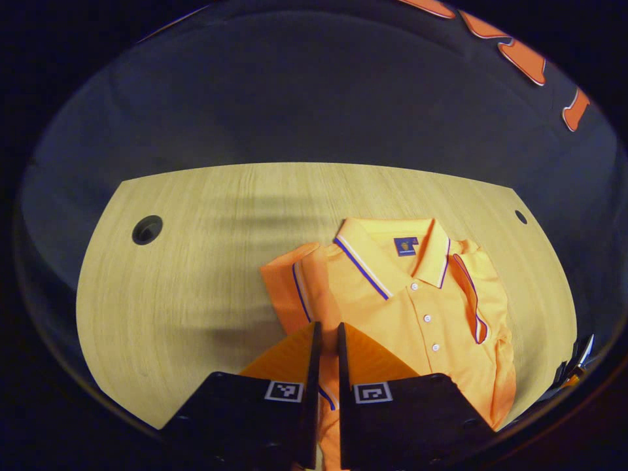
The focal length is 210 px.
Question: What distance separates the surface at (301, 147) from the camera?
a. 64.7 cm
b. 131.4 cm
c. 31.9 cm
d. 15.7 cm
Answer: c

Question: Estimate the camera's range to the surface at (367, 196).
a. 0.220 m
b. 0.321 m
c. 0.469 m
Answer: b

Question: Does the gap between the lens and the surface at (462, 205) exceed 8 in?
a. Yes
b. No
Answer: a

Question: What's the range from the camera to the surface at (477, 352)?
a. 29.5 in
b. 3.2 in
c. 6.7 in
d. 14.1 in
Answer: c

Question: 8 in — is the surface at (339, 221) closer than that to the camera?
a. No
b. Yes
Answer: a

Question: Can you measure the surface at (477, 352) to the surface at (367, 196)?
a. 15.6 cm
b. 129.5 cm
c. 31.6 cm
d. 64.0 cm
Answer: c

